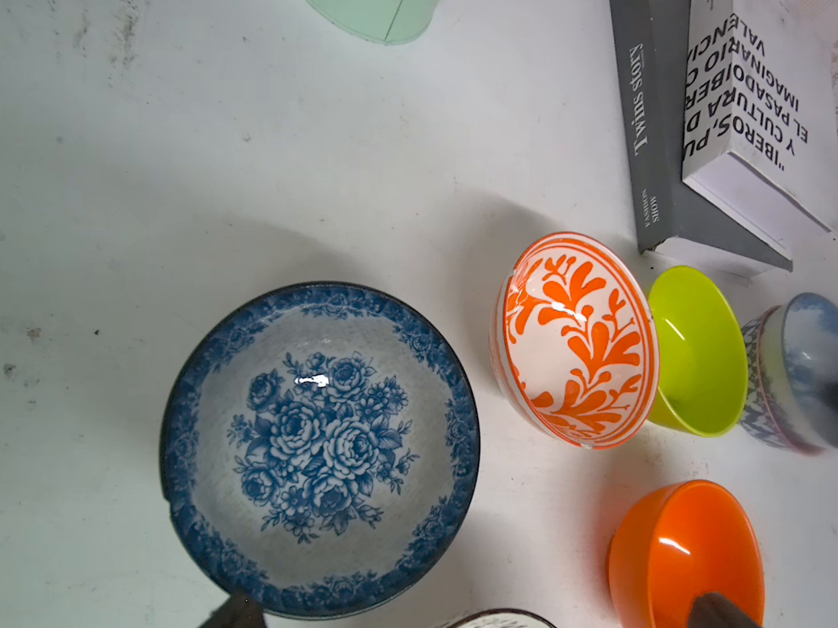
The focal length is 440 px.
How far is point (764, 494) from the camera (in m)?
0.408
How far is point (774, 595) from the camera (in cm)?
39.0
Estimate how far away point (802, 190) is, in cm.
36.6
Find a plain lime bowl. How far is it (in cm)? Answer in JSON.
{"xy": [701, 396], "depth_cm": 34.1}
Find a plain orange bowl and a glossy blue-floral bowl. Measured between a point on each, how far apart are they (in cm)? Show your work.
Plain orange bowl: at (683, 544), depth ≈ 30.7 cm
Glossy blue-floral bowl: at (318, 450), depth ≈ 21.1 cm
Difference across the image ≈ 23.1 cm
Depth difference = 30.7 − 21.1 = 9.6 cm
Straight-line distance = √(difference across the image² + depth difference²) = √(23.1² + 9.6²) = 25.0 cm
